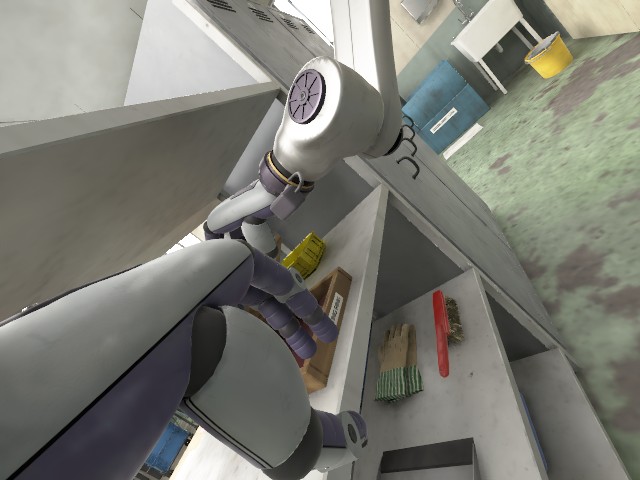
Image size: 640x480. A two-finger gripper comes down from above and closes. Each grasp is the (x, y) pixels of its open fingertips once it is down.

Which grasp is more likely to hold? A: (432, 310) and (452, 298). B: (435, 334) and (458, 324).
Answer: B

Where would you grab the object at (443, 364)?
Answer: [[434, 334], [459, 323]]

